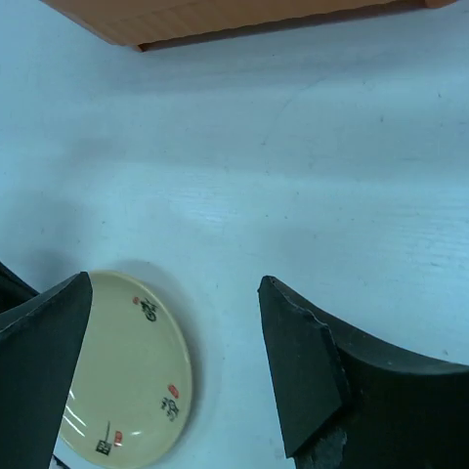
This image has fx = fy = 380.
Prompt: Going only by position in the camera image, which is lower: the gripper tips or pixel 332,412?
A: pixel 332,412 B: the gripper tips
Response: A: pixel 332,412

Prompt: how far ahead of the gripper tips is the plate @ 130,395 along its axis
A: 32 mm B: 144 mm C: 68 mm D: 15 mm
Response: D: 15 mm

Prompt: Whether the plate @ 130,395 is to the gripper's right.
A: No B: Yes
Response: A: No

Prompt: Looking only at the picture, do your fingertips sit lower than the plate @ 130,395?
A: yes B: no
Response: B: no

